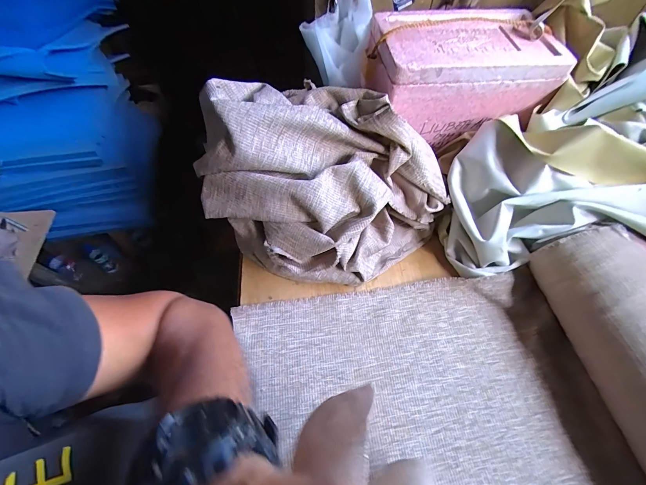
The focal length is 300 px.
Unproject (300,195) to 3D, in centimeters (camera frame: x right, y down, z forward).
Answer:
(-4.2, -8.8, 56.3)

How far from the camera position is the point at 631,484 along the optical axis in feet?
1.700

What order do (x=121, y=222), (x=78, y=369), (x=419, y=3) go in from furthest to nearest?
(x=121, y=222)
(x=419, y=3)
(x=78, y=369)

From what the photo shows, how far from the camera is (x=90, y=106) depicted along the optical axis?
1.105m

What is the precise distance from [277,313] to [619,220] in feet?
2.317

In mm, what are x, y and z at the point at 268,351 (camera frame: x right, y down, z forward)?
(-113, 225, 628)

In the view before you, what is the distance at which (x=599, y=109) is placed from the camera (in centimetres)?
73.0

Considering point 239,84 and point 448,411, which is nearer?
point 448,411

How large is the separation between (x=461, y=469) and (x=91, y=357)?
0.602 metres

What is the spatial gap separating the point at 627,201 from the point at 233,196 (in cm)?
78.7

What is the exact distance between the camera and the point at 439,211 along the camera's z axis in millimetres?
713

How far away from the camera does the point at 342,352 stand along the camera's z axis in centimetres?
63.0

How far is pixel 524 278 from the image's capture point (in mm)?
671

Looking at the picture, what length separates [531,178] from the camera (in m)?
0.641

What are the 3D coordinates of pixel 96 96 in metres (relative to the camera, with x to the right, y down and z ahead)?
(-0.836, -0.537, 1.120)

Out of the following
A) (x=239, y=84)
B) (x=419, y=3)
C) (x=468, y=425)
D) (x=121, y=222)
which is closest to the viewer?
(x=468, y=425)

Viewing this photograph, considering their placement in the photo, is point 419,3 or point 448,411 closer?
point 448,411

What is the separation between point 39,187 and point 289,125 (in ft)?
3.607

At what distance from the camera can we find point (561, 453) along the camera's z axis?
1.794 ft

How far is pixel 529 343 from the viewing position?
648mm

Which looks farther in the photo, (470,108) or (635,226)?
(470,108)

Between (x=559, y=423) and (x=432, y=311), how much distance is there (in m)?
0.295

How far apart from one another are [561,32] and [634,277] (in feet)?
1.877
